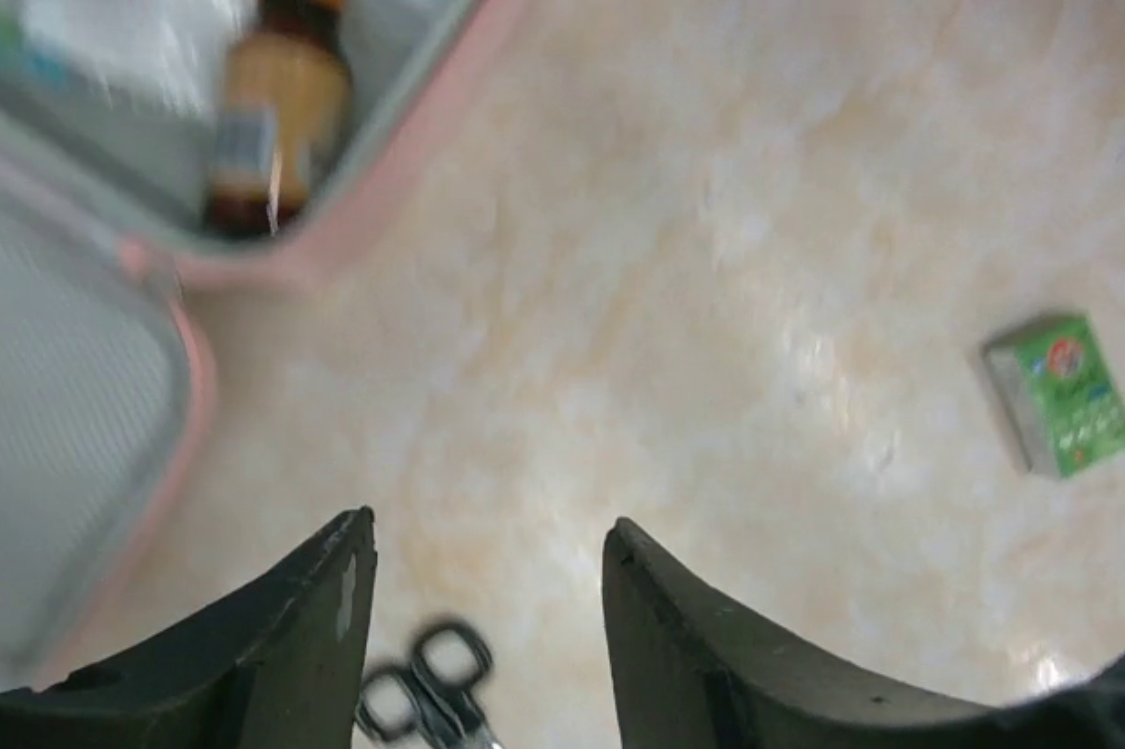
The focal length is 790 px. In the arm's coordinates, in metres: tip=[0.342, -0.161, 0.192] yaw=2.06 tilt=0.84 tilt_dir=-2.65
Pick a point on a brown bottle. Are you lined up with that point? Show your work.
Brown bottle: pixel (289, 73)
Where the gripper would land, going straight down: (482, 469)
Offset right in the picture ≈ -0.064 m
Offset up in the picture ≈ 0.134 m
Picture right, in the arm's axes = (cos(yaw), sin(yaw)) = (cos(2.06), sin(2.06)) = (-0.470, 0.883)
Picture up, in the arm's axes = (-sin(yaw), cos(yaw)) = (-0.883, -0.470)
Move = offset right × picture right + offset up × picture up = -0.064 × (-0.470, 0.883) + 0.134 × (-0.883, -0.470) = (-0.088, -0.119) m
New position = tip + move = (0.342, -0.161) + (-0.088, -0.119) = (0.254, -0.280) m
Distance to move = √((-0.088)² + (-0.119)²) = 0.148 m
Lined up (within 0.02 m)? 0.148 ≥ 0.02, so no
